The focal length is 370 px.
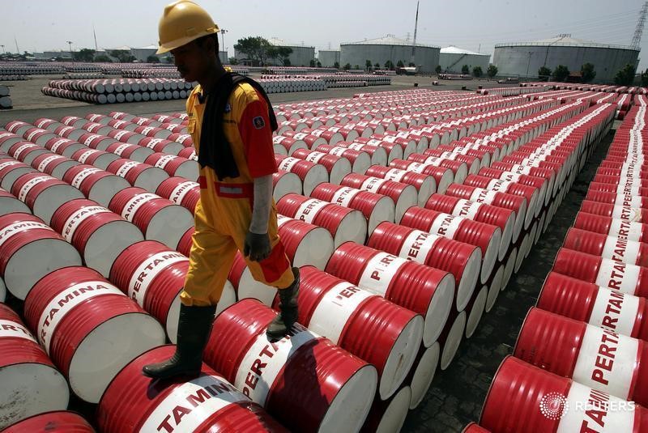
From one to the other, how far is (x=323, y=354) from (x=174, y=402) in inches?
44.5

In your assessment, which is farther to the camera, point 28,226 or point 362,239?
point 362,239

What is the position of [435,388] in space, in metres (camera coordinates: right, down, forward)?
(1.31, 2.02, 4.33)

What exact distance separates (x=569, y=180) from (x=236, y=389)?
12.7 metres

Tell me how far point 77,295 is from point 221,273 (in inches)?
71.3

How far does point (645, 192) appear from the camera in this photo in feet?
24.6

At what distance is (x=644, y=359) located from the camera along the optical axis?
3.00 metres

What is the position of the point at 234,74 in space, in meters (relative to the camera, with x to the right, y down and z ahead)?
(-0.57, -0.91, 2.36)

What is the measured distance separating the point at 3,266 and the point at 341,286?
4043 mm

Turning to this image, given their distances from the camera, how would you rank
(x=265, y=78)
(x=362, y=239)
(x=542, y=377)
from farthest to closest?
(x=265, y=78)
(x=362, y=239)
(x=542, y=377)

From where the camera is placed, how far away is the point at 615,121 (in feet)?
97.2

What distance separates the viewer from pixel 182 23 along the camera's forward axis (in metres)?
2.08

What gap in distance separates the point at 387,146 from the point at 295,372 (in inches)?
360

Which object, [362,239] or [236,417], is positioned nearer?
[236,417]

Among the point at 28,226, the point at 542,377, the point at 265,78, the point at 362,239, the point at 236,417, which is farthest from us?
the point at 265,78

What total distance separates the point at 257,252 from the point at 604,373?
3.05 m

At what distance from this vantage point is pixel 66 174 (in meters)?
7.60

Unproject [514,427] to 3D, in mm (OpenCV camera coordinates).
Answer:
(1404, 1556, 2707)

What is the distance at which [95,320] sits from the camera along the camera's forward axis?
3.15m

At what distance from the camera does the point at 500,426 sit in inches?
109

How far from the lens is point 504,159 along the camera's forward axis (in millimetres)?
9969

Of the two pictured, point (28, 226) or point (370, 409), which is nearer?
point (370, 409)

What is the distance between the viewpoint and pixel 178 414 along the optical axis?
2385 millimetres
